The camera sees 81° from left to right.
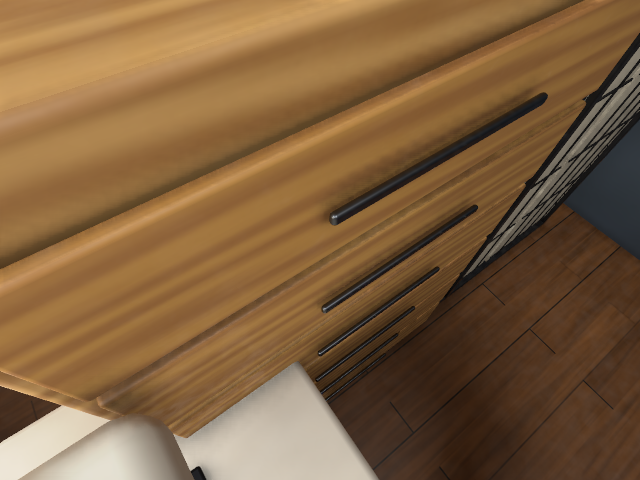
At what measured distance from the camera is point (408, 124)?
314 mm

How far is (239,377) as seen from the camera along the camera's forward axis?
1.733 ft

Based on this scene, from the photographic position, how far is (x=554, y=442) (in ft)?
4.145

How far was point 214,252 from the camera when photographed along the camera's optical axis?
0.276m

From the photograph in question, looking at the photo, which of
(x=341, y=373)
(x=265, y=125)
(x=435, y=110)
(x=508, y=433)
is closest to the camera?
(x=265, y=125)

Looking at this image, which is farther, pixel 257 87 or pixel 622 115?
pixel 622 115

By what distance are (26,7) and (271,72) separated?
13.3 cm

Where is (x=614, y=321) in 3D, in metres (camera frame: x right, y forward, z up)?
(1.183, 1.507, -0.327)

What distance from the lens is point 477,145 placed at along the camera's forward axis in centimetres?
44.5

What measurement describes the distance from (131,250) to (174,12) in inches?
5.33

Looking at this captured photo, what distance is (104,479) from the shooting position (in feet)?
0.889

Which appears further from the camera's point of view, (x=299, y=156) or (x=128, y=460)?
(x=128, y=460)

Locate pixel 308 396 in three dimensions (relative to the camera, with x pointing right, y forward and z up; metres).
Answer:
(-0.019, 0.624, -0.261)

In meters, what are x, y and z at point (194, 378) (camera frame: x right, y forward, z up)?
(-0.143, 0.428, -0.158)

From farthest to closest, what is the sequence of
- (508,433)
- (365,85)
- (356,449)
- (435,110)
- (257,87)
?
1. (508,433)
2. (356,449)
3. (435,110)
4. (365,85)
5. (257,87)

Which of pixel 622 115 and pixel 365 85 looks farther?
pixel 622 115

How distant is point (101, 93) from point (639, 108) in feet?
4.966

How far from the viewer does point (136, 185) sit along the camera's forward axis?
0.718 feet

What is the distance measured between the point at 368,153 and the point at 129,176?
18.0 centimetres

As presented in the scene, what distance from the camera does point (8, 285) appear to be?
191 millimetres

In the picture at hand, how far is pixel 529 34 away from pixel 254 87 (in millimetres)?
272

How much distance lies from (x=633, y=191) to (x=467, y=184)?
1.499m

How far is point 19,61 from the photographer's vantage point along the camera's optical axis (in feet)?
0.575
